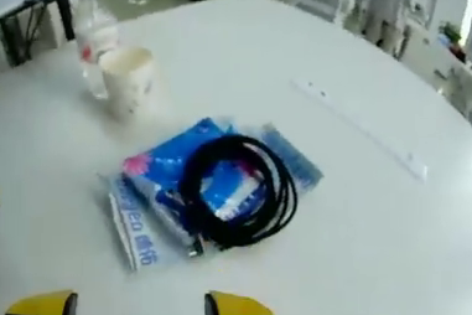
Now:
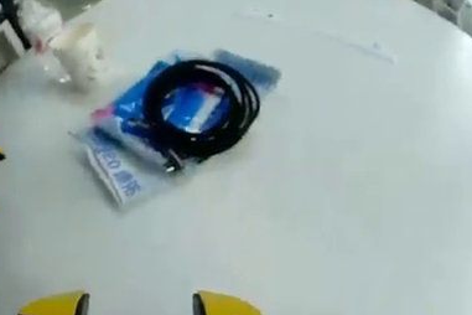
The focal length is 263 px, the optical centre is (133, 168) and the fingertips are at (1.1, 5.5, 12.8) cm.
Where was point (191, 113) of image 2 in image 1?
[226, 193]
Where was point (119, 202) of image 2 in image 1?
[133, 268]
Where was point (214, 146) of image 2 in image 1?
[242, 239]
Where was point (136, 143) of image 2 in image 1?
[167, 215]
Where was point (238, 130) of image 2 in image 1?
[268, 227]
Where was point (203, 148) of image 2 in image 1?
[231, 239]
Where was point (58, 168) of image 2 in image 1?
[75, 202]
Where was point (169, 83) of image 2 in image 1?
[213, 154]
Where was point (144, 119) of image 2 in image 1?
[181, 194]
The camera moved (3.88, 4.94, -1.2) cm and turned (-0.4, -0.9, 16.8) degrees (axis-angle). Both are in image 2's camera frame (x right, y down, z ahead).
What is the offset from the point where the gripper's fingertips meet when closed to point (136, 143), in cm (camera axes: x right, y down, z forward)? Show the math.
Same point in image 1: (167, 215)
Lens distortion: small
With the camera's turn undone = (167, 215) rotated by (0.4, 0.9, -16.8) degrees = (183, 201)
Shift in y = 201 - 143 = 58 px
Pixels from centre = 201 - 168 = 33 px
Depth = (focal length * move down - pixels from centre * move ahead) / shift = (263 * 4.94 - 33 * (-1.2)) / 58 = (1299.22 - (-39.6)) / 58 = 1338.82 / 58 = 23.1 cm
Right of the camera = (x - centre x) * depth / focal length = (136 - 133) * 23.1 / 263 = 0.3 cm
Down from the camera = (y - centre y) * depth / focal length = (143 - 168) * 23.1 / 263 = -2.2 cm
From the fingertips = (right, down, depth) - fingertips = (0.3, -2.2, 23.1) - (1.1, 5.5, 12.8) = (-0.8, -7.7, 10.3) cm
Between the fingers? no
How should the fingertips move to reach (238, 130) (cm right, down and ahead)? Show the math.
Same point in image 1: (268, 227)
Lens distortion: too large to triangulate
Estimated depth: about 21.5 cm
Right of the camera: about 9.1 cm
Down from the camera: about -3.3 cm
From the fingertips = (right, down, depth) - fingertips = (9.1, -3.3, 21.5) - (1.1, 5.5, 12.8) = (8.0, -8.8, 8.7) cm
Between the fingers? no
